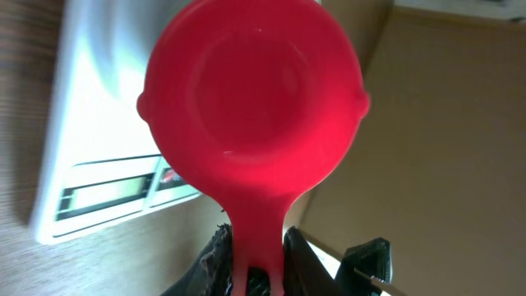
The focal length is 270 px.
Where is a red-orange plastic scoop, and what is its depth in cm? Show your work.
Pixel: (252, 103)
Opposite edges: (182, 177), (362, 84)
Size in pixels = sqrt((362 - 182)^2 + (177 - 84)^2) = 203 px
True size: about 6.0 cm
Depth = focal length * true size / size in pixels = 270 * 6.0 / 203 = 8.0 cm
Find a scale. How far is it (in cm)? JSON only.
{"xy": [110, 181], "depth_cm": 17.7}
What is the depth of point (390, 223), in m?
0.803
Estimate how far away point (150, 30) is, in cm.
13.3
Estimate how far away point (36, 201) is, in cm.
15.3
